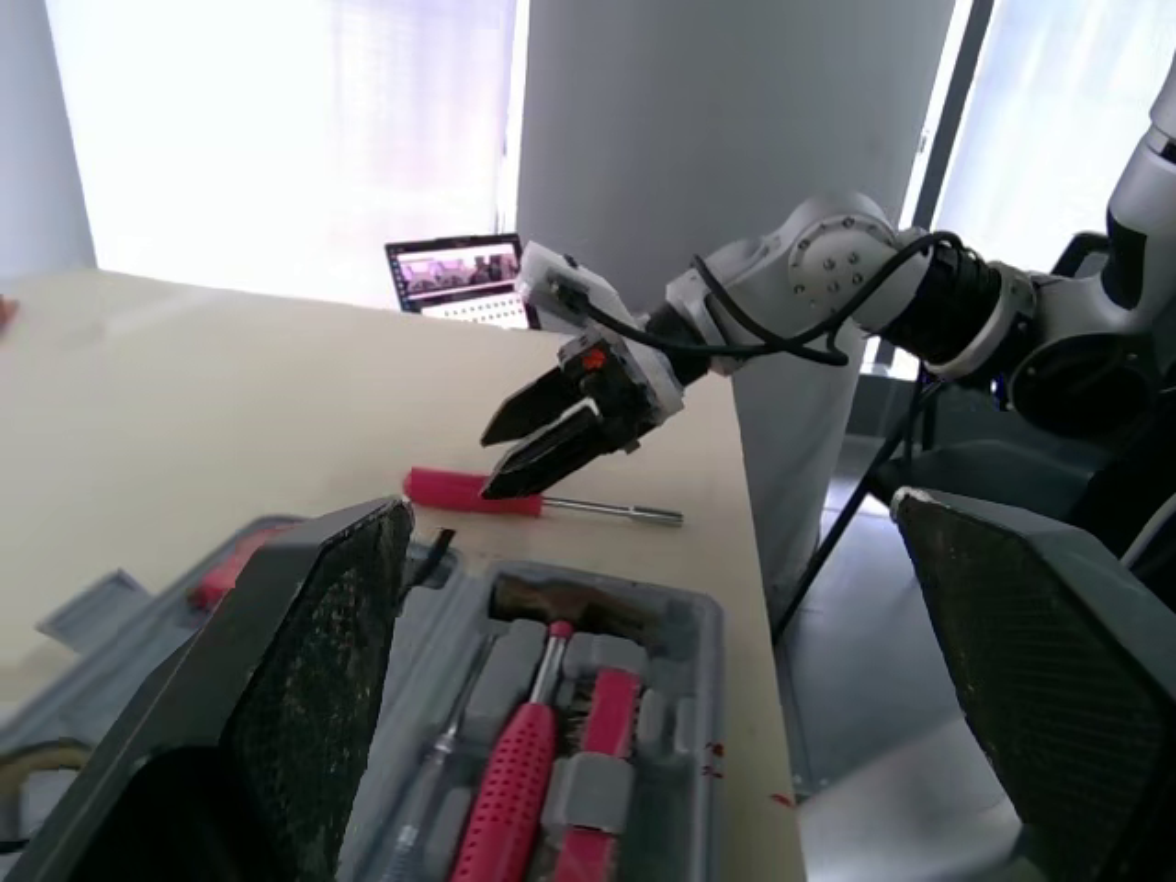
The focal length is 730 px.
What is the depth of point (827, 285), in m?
0.366
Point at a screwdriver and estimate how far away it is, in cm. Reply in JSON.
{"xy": [434, 487], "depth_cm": 42.4}
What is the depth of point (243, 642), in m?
0.063
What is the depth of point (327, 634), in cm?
7.2
